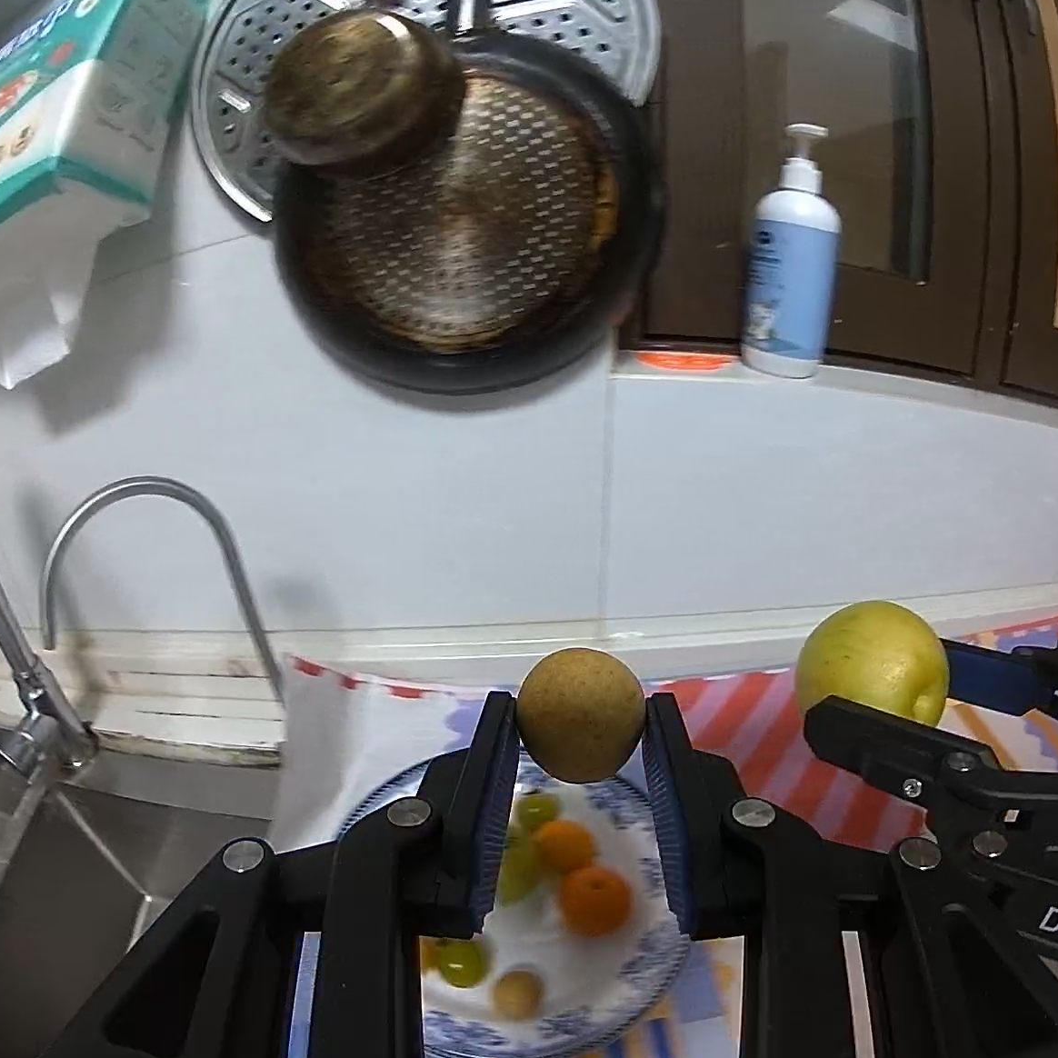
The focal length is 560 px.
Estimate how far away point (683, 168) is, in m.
0.323
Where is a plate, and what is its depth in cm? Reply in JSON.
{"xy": [609, 981], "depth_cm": 23.1}
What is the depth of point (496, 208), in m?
0.236
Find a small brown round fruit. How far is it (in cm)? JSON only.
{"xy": [578, 705], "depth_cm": 10.9}
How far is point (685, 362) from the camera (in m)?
0.364
